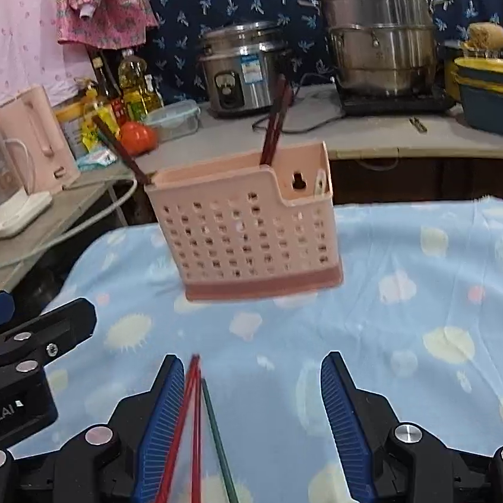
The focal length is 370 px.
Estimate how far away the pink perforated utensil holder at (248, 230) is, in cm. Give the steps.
True size ≈ 17.9 cm
Opposite edges: (166, 240), (333, 212)
Size in pixels = √((333 − 166)² + (240 − 212)²) = 169 px
Distance = focal length × true size ÷ size in pixels = 370 × 17.9 ÷ 169 = 39.2 cm
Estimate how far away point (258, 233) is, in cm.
36.7
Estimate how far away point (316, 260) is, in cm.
38.3
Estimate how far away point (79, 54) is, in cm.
99.2
